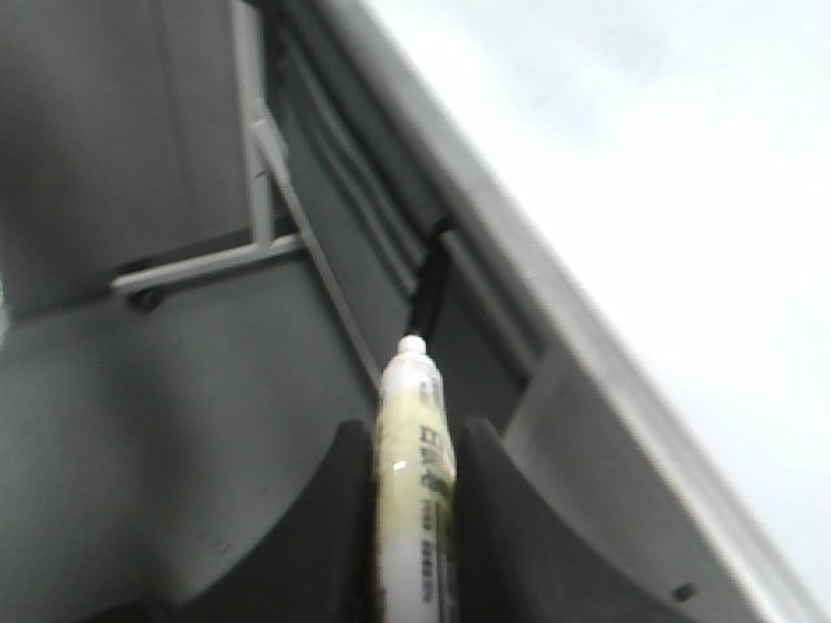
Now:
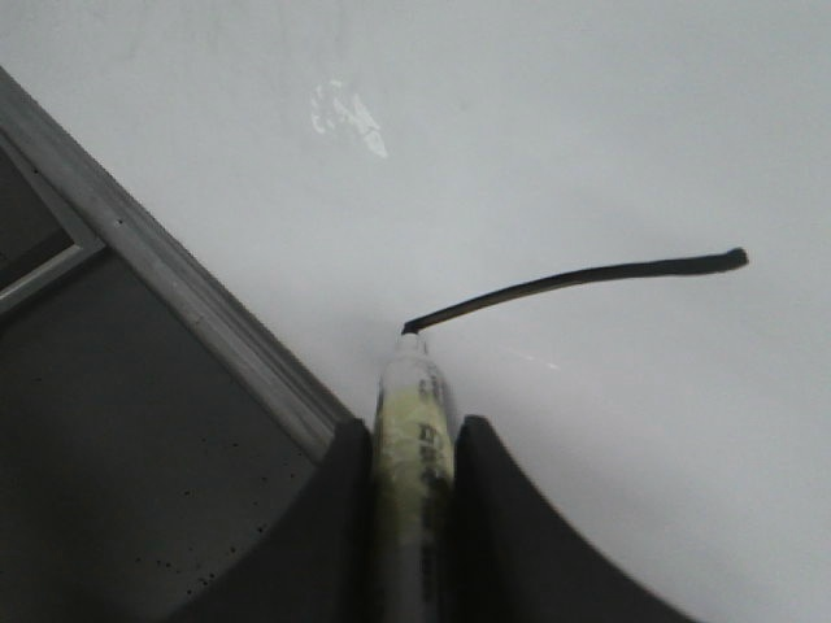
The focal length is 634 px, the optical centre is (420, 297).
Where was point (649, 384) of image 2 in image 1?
out of view
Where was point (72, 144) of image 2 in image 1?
[464, 150]
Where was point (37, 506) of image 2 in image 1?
[144, 450]
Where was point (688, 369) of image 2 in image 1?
out of view
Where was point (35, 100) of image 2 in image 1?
[443, 118]
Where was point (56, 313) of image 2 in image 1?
[216, 297]
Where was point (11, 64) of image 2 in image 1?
[430, 91]
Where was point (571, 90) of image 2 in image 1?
out of view
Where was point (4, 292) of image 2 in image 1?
[186, 265]
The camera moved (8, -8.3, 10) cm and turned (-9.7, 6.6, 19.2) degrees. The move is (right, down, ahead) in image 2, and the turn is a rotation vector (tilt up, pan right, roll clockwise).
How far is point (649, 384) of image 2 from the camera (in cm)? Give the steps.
Match in image 1: out of view, so can't triangulate
Estimated depth ≈ 15.6 cm
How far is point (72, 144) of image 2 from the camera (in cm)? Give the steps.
Match in image 1: (464, 150)
Lens distortion: small
Without the rotation = (464, 150) rotated by (9.7, -6.6, -19.2) degrees = (320, 38)
Disparity in x = 320 - 72 = 248 px
Pixels from centre = 320 - 420 = -100 px
Depth = (focal length · move right - pixels from centre · move ahead) / disparity = (634 · 8 - (-100) · 10) / 248 = (5072 - (-1000)) / 248 = 6072 / 248 = 24.5 cm
